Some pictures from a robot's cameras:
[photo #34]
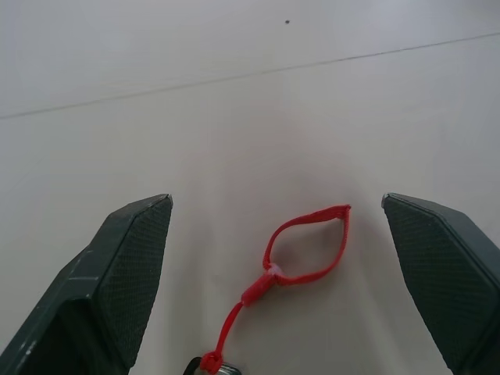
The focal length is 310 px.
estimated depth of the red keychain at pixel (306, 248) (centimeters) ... 11.6
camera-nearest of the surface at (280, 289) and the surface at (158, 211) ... surface at (158, 211)
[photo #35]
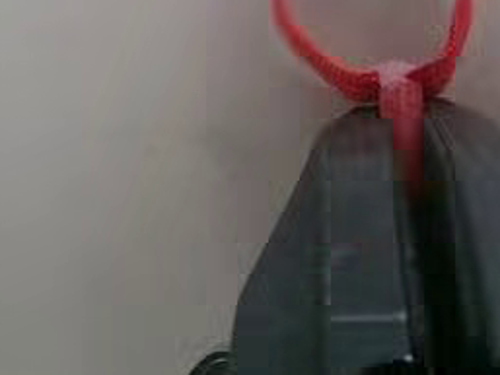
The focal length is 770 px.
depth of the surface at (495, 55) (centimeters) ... 10.1
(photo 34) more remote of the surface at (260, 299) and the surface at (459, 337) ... surface at (260, 299)
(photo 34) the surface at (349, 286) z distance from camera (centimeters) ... 10.6
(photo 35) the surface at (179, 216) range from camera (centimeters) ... 10.5
